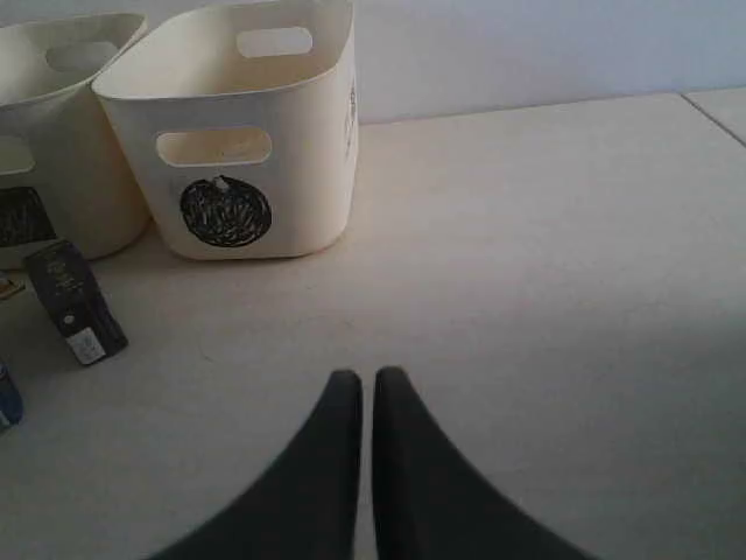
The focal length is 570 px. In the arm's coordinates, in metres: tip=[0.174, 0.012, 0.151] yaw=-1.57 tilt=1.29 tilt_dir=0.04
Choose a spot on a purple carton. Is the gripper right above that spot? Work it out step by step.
Purple carton: pixel (72, 302)
Spot straight below the gripper: below the image
Gap right in the image ≈ -0.205 m
Gap up in the image ≈ 0.204 m
Image right, in the arm's axes = (cos(yaw), sin(yaw)) = (cos(-1.57), sin(-1.57)) = (0.001, -1.000)
Image up, in the arm's axes = (-sin(yaw), cos(yaw)) = (1.000, 0.001)
Move = gap right × image right + gap up × image up = -0.205 × (0.001, -1.000) + 0.204 × (1.000, 0.001) = (0.204, 0.205) m
Target = tip + move = (0.174, 0.012) + (0.204, 0.205) = (0.378, 0.217) m
Length of the move = √(0.204² + 0.205²) = 0.289 m
Lined up (within 0.02 m)? 0.289 ≥ 0.02, so no
